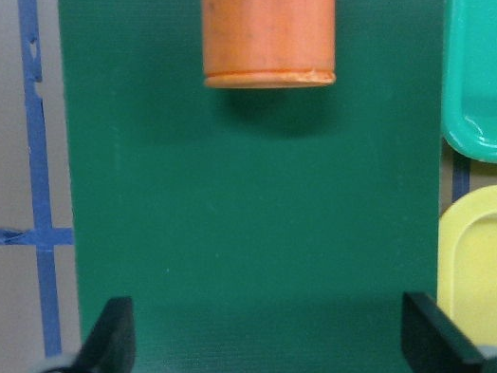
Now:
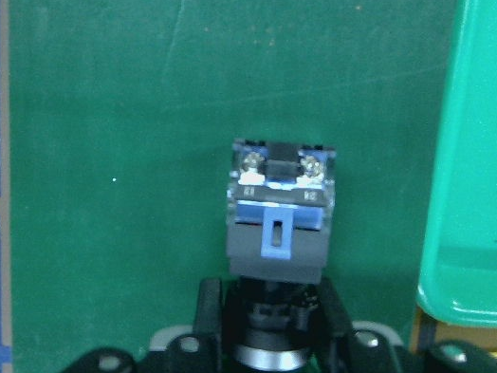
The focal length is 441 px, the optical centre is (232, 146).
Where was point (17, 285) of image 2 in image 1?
[71, 104]
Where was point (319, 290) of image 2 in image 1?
on the gripper
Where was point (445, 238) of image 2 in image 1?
[468, 89]
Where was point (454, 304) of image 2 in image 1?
[483, 140]
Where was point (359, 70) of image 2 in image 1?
out of view
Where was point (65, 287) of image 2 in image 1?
[115, 103]
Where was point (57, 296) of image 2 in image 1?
[108, 113]
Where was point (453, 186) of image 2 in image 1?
[471, 35]
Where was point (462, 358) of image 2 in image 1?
on the gripper
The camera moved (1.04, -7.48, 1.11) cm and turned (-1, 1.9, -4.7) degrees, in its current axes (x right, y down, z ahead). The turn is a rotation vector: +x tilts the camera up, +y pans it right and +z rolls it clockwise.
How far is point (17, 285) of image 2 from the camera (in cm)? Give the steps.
In image 1: (71, 104)
Lens distortion: small
Corrected for the turn = (71, 104) rotated by (1, -1.9, 4.7) degrees = (58, 82)
Shift in y = 82 − 285 = -203 px
Pixels from centre = 82 − 146 = -64 px
Depth = (focal length × move down − pixels from centre × move ahead) ÷ shift = (441 × (-7.48) − (-64) × 1.11) ÷ (-203) = (-3298.68 − (-71.04)) ÷ (-203) = -3227.64 ÷ (-203) = 15.9 cm
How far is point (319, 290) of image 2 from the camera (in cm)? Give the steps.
In image 1: it moves with the camera, so can't triangulate
Depth by eye ≈ 14.4 cm
